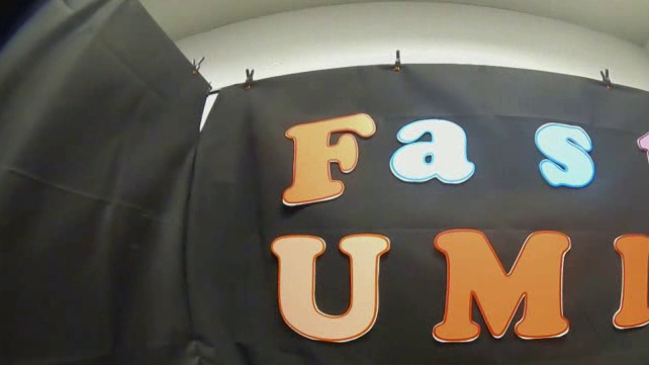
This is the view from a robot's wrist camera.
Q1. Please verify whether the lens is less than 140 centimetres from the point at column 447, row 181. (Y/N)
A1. Y.

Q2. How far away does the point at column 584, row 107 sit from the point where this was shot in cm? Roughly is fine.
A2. 80 centimetres.

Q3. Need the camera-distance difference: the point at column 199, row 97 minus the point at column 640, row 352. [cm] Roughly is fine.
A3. 68 centimetres.

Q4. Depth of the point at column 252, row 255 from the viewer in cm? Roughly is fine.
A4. 88 centimetres.

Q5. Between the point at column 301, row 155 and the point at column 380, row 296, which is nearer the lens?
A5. The point at column 380, row 296.

